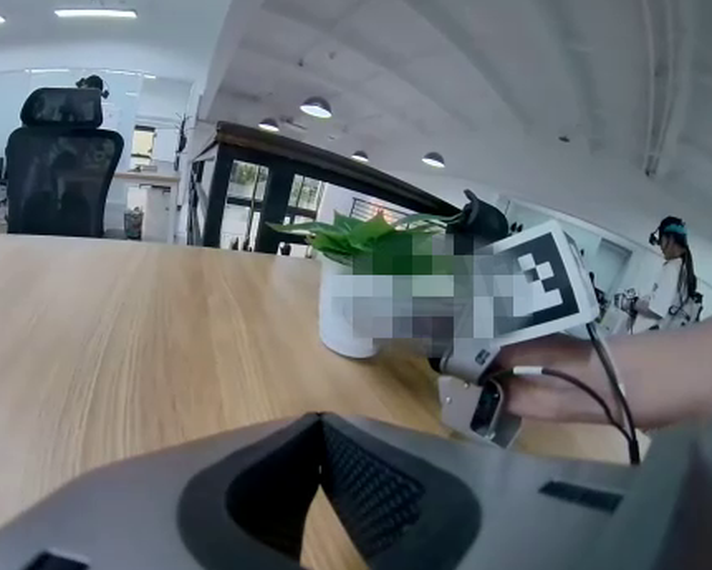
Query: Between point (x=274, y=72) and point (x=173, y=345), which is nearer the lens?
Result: point (x=173, y=345)
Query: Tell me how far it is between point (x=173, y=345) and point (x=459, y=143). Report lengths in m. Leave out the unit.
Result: 6.8
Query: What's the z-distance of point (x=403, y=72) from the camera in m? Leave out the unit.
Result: 3.7
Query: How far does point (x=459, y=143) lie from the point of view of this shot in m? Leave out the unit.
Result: 5.4
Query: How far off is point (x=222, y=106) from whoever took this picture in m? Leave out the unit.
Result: 4.8
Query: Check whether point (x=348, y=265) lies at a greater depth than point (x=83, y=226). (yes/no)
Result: No
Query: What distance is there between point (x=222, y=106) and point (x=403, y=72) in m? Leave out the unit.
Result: 4.3
